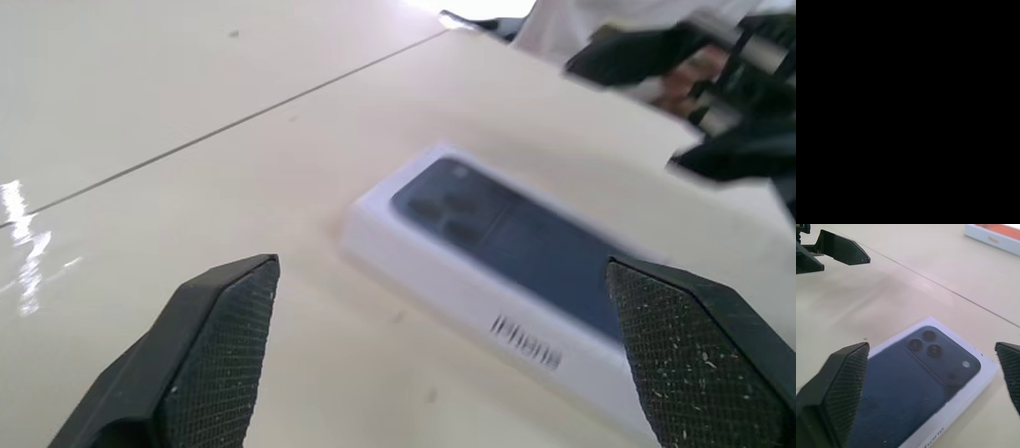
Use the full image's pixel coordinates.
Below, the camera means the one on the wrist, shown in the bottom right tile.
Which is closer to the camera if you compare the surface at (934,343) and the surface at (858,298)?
The surface at (934,343)
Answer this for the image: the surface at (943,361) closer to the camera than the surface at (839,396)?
No
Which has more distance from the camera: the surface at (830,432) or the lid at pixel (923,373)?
The lid at pixel (923,373)
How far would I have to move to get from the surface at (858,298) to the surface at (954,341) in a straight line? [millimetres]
168 millimeters
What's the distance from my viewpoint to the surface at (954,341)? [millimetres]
198 millimeters
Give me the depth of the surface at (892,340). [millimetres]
202 millimeters
